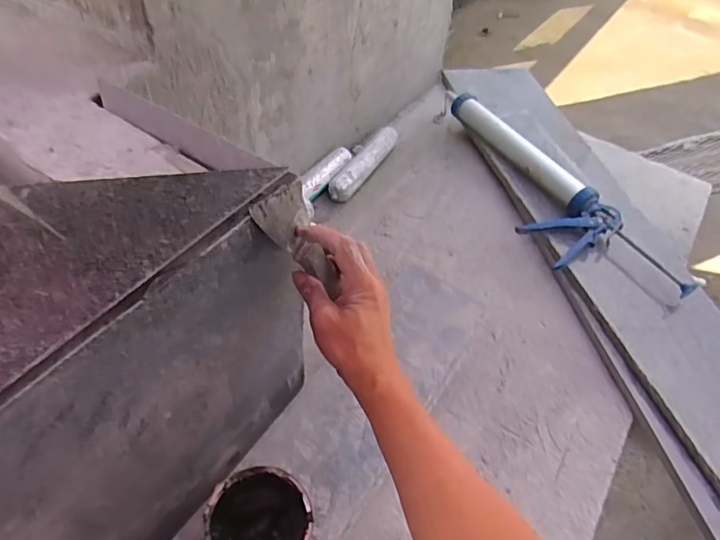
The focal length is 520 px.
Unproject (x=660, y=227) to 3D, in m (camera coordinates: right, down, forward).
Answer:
(0.684, -0.097, 1.187)

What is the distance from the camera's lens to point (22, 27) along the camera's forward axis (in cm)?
70.2

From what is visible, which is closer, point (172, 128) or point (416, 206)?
point (172, 128)

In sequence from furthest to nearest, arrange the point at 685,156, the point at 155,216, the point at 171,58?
the point at 685,156 → the point at 171,58 → the point at 155,216

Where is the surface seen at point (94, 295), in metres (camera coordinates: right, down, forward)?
(-0.194, 0.019, 0.382)

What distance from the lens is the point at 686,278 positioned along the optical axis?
97.0cm

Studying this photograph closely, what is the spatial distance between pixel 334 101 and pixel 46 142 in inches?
25.75

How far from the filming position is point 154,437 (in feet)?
1.617

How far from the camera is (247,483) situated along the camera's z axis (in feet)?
1.944

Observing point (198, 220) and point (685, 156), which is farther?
point (685, 156)

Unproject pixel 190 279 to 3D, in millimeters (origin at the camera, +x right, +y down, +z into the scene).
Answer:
(-139, 8, 428)

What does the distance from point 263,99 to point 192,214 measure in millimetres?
510

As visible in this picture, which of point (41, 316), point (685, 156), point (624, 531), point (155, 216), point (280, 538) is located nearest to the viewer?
point (41, 316)

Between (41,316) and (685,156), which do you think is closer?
(41,316)

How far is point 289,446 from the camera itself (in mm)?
661

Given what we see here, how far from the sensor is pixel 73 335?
1.175ft

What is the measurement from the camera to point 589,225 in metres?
1.032

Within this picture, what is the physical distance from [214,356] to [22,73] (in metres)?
0.432

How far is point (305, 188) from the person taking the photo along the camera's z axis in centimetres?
107.4

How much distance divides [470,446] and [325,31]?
757 mm

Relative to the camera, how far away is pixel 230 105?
2.720ft

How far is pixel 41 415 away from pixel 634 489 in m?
1.695

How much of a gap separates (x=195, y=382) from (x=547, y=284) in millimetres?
718
